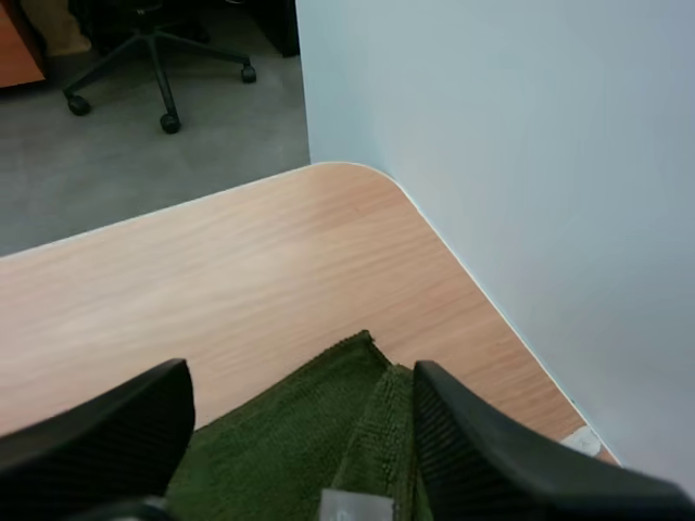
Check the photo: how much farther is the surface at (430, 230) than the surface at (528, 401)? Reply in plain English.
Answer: 60 mm.
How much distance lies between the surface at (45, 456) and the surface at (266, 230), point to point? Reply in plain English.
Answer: Roughly 194 mm in a straight line.
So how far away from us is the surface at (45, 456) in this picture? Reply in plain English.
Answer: Around 63 mm.
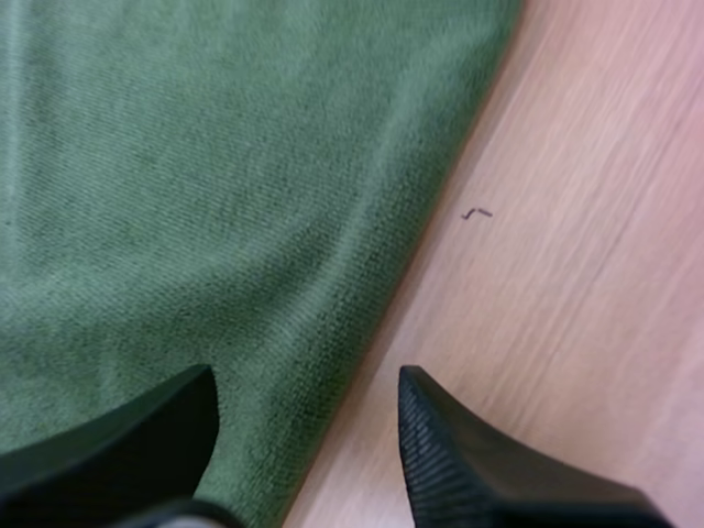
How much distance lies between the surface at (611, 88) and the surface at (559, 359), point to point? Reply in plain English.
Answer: Roughly 89 mm in a straight line.
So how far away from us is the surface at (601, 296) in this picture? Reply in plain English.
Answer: Around 125 mm.
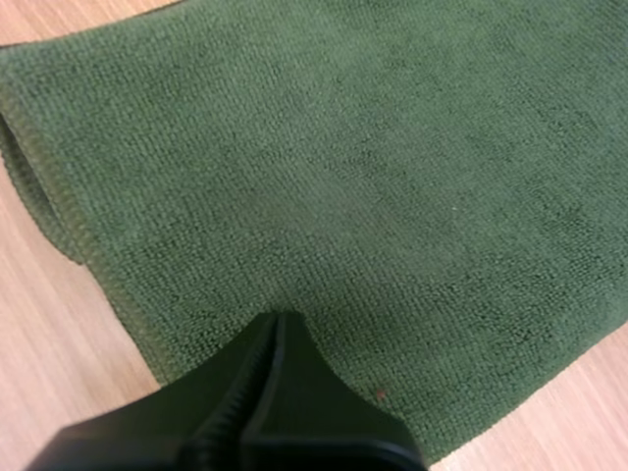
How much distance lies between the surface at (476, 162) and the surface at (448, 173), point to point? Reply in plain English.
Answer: Roughly 13 mm in a straight line.
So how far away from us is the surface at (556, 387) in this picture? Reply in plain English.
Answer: Around 151 mm.
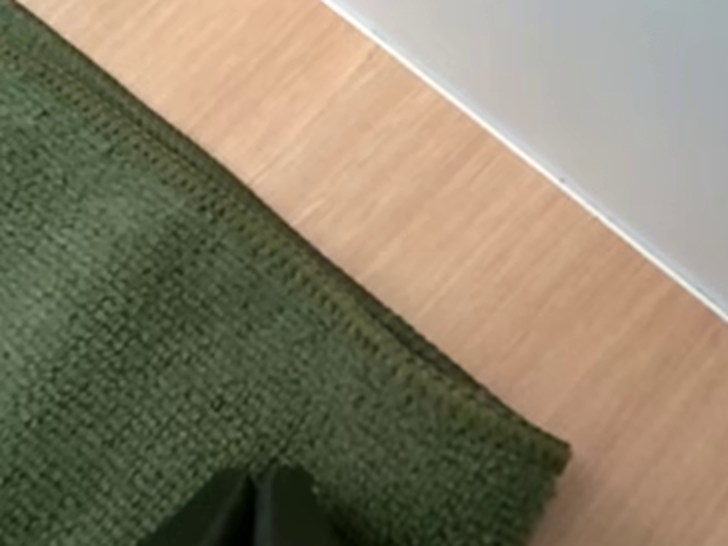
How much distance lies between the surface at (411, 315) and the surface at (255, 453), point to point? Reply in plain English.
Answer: Roughly 36 mm in a straight line.
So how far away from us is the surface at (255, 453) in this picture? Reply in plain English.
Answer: Around 120 mm.
